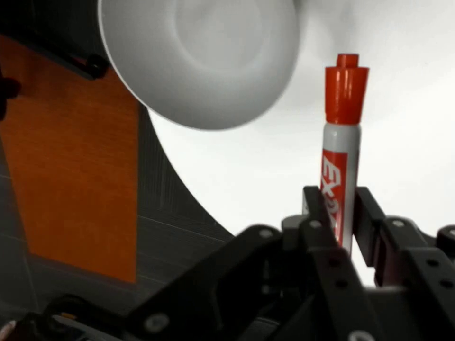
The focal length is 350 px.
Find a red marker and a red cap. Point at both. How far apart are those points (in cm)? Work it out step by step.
Red marker: pixel (341, 141), depth ≈ 14.9 cm
Red cap: pixel (345, 94), depth ≈ 14.3 cm
Offset across the image ≈ 1.9 cm
Depth offset = 14.9 − 14.3 = 0.6 cm
Total distance = √(offset across the image² + depth offset²) = √(1.9² + 0.6²) = 2.0 cm
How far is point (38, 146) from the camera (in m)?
1.405
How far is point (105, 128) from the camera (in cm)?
130.4
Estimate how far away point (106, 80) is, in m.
1.196
